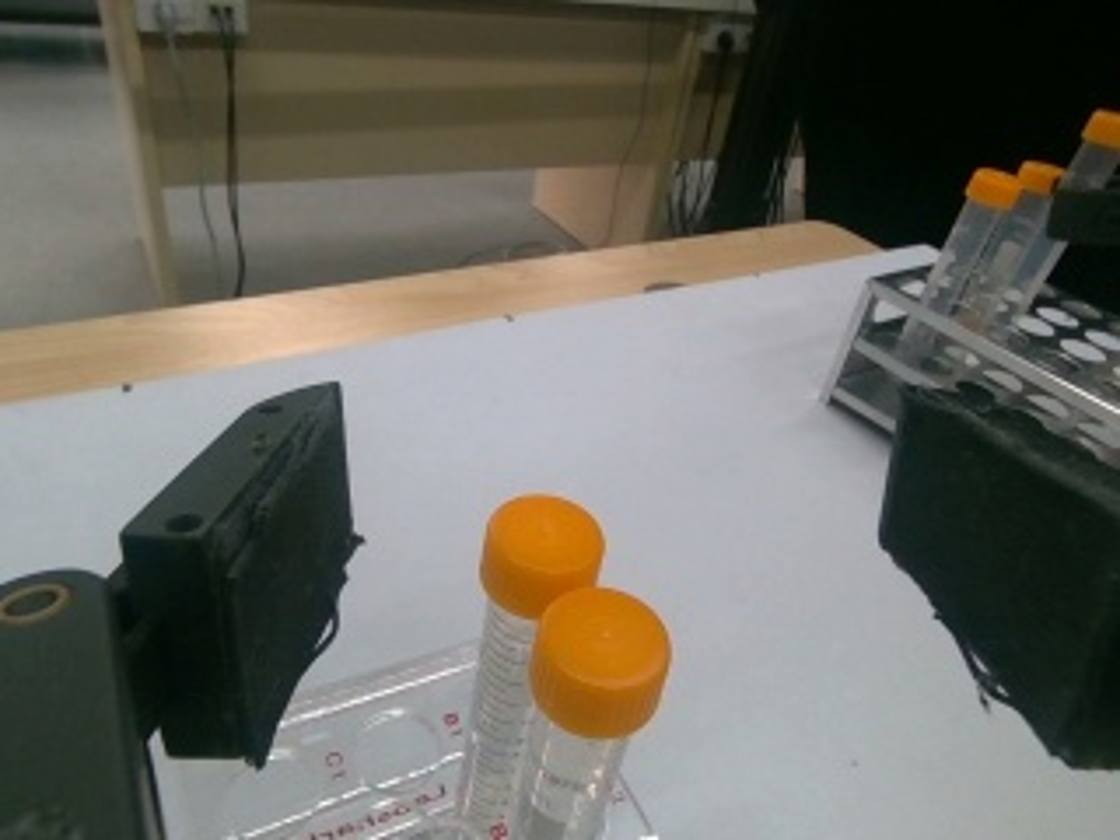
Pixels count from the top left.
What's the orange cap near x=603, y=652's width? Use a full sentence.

The estimated width of the orange cap near x=603, y=652 is 20 mm.

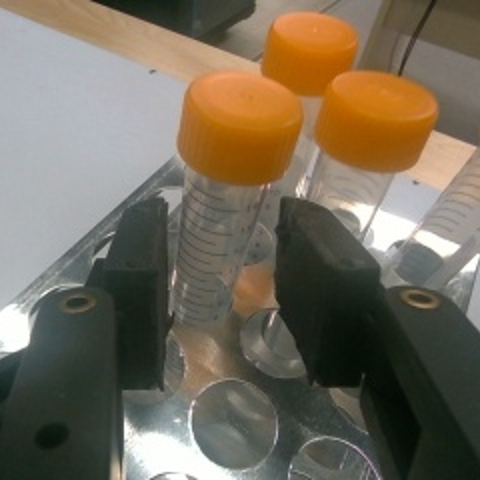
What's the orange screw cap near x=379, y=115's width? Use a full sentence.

The estimated width of the orange screw cap near x=379, y=115 is 19 mm.

